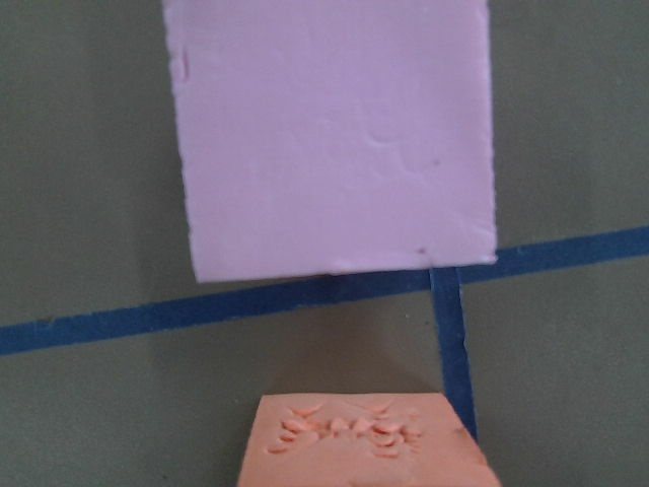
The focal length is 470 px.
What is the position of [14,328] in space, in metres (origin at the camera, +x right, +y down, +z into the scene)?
(-0.103, 0.028, 0.157)

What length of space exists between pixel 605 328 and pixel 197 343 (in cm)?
14.0

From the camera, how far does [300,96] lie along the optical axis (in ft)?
0.302

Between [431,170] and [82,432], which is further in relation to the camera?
[82,432]

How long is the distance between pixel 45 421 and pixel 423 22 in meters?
0.170

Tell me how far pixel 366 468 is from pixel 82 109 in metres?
0.135

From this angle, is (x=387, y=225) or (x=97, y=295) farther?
(x=97, y=295)

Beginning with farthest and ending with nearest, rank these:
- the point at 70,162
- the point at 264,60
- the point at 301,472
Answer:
the point at 70,162
the point at 301,472
the point at 264,60

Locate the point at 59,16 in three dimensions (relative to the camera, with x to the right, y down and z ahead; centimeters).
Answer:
(-8.2, -7.1, 14.4)

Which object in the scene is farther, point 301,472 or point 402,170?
point 301,472

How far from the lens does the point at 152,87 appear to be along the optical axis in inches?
5.82

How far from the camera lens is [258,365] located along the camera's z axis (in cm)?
16.0

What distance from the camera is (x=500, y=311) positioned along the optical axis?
0.524 feet

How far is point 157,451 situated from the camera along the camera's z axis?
16.3 cm

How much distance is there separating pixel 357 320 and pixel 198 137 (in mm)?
89

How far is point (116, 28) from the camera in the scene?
145 mm

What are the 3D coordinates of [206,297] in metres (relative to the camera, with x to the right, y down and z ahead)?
(-0.039, 0.017, 0.156)

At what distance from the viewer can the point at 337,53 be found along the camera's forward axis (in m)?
0.091

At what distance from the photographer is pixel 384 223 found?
95mm

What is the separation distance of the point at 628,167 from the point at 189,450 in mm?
176

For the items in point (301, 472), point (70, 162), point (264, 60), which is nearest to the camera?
point (264, 60)

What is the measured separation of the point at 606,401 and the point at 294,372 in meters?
0.110

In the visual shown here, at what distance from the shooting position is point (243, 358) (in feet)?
0.524
